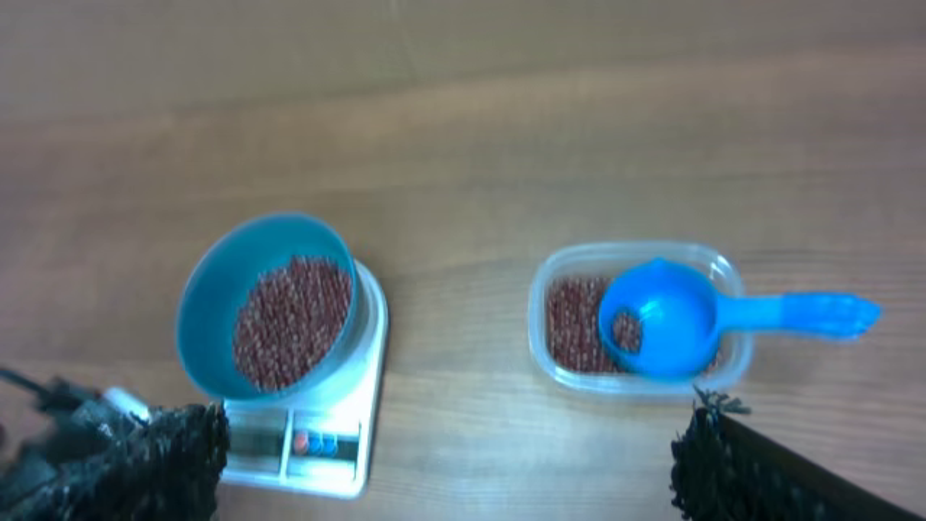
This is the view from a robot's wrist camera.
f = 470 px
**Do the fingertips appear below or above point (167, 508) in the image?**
above

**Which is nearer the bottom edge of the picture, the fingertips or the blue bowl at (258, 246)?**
the fingertips

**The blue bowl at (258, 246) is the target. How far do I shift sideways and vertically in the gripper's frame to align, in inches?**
7.7 inches left and 4.2 inches down

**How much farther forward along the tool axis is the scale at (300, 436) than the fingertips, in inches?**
9.7 inches

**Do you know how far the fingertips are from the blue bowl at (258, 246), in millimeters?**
408 millimeters

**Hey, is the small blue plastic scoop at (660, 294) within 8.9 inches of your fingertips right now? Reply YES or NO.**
NO

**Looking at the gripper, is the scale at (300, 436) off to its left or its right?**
left

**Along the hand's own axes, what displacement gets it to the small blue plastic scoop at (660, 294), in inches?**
6.5 inches right, 4.7 inches down and 10.7 inches forward

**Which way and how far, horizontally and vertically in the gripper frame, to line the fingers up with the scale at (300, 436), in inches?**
5.8 inches left and 10.0 inches down

